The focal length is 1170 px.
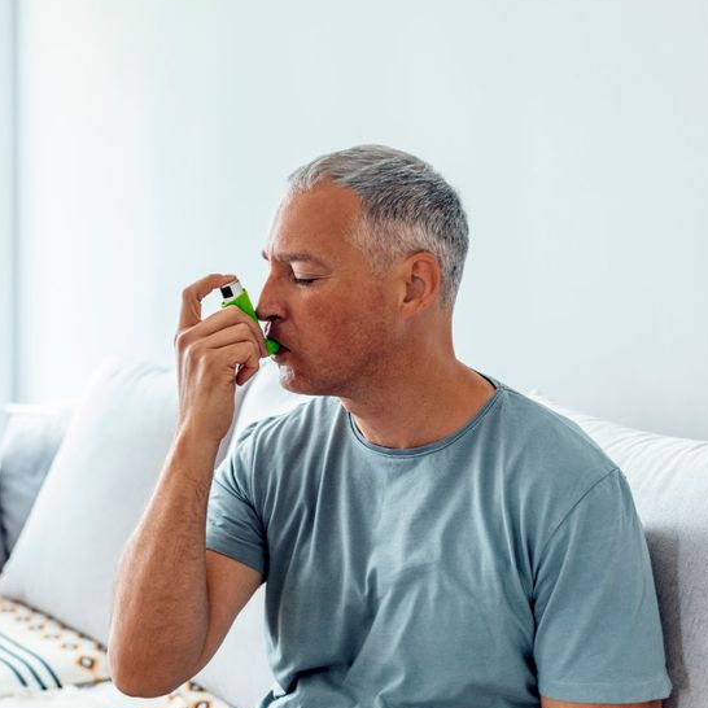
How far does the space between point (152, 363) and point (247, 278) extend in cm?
28

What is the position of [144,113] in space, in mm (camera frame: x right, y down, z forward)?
(-529, -608, 2950)

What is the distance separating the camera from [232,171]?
2604 mm

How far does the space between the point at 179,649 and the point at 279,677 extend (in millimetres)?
134

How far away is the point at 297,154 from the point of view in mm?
2384

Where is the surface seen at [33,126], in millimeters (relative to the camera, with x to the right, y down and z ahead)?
(-978, -693, 3555)

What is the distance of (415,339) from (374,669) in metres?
0.37

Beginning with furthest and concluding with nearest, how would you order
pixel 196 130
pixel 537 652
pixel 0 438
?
pixel 0 438 > pixel 196 130 > pixel 537 652

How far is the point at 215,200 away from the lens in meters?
2.67

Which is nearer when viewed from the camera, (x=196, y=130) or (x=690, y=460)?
(x=690, y=460)

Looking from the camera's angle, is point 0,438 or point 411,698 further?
point 0,438

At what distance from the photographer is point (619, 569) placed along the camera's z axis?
1.14 meters

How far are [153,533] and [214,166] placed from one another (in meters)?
1.48

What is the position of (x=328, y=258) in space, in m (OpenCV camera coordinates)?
(-0.03, -0.11, 1.30)

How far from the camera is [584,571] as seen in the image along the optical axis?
1152 millimetres

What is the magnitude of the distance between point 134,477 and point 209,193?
0.80 meters

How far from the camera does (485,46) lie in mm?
1915

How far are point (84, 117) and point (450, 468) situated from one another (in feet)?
7.45

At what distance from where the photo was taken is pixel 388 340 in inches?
52.0

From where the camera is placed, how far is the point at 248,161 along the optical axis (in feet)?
8.35

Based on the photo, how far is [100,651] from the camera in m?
2.08

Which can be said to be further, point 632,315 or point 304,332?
point 632,315

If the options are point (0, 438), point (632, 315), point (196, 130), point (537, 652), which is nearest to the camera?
point (537, 652)
